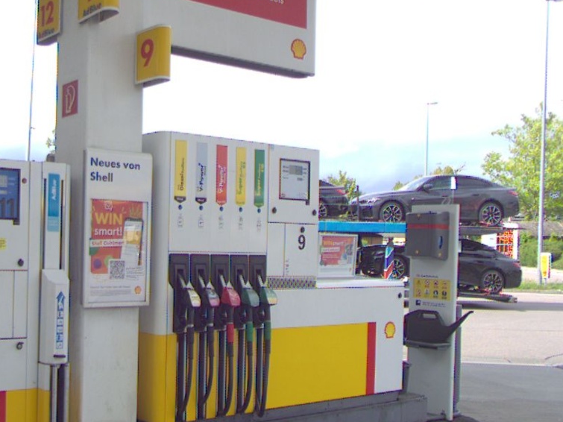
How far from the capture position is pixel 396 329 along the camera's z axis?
20.1 ft

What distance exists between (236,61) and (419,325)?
2710 mm

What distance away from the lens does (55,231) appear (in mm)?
3896

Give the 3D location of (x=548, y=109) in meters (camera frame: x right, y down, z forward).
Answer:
(25.02, -9.36, 78.99)

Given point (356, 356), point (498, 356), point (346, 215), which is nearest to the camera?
point (356, 356)

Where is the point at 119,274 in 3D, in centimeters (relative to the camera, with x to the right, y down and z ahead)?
(-94, 36, 419)

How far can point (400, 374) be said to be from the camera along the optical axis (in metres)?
6.69

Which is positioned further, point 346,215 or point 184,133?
point 346,215

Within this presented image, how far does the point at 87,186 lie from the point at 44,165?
11.2 inches

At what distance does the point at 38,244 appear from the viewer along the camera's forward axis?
381 cm

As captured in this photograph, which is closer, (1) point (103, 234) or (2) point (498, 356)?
(1) point (103, 234)

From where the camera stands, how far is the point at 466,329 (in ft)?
49.7

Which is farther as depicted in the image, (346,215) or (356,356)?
(346,215)

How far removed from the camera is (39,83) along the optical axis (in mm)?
3831

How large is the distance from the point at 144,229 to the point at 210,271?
0.48 metres

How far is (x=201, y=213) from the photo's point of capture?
15.2ft

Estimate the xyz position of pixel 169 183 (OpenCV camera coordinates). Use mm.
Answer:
(-679, -164, 4431)

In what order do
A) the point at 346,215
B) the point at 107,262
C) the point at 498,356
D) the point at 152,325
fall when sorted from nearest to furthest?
the point at 107,262, the point at 152,325, the point at 498,356, the point at 346,215

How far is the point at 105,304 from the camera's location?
4154 millimetres

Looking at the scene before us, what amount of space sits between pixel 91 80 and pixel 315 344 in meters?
2.41

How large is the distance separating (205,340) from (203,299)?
0.30m

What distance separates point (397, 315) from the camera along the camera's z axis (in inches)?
238

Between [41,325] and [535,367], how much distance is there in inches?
336
